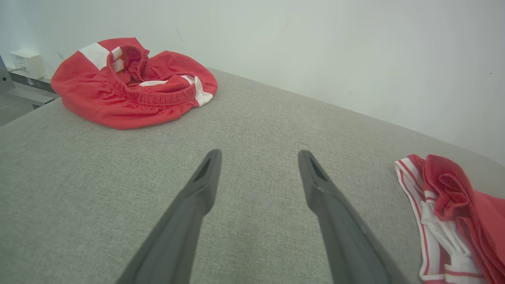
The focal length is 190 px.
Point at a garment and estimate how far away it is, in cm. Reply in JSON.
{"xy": [127, 90], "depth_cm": 23.0}
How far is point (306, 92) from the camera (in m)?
0.639
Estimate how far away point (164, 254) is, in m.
0.056
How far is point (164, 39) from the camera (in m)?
0.588
